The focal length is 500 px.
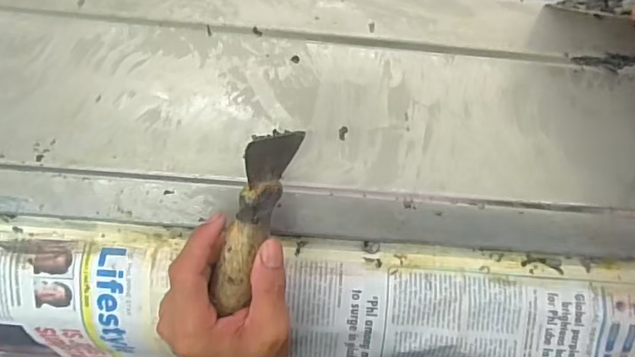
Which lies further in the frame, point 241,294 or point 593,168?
point 593,168

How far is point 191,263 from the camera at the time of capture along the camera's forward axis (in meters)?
0.30

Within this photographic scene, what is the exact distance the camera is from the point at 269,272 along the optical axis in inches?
12.38

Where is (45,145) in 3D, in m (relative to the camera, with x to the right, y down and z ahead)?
(-0.204, -0.025, 0.378)

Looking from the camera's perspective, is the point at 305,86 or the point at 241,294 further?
the point at 305,86

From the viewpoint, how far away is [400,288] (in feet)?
1.27

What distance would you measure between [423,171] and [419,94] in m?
0.06

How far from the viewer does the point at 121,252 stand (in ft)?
1.28

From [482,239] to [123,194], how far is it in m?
0.27

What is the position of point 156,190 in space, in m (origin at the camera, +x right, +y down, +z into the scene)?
(-0.120, 0.009, 0.377)

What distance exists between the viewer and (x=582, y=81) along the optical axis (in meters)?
0.38

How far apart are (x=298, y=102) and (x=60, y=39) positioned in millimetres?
178

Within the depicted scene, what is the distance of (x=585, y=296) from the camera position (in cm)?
38.9

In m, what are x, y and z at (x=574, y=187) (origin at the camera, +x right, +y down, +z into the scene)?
(0.195, 0.007, 0.383)

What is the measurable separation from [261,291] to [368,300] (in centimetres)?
10.5

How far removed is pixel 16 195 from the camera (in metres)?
0.38

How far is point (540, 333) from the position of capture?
0.39 metres

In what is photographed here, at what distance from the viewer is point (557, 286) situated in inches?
15.41

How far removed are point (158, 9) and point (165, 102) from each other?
6.6 cm

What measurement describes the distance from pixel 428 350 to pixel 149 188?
0.25 m
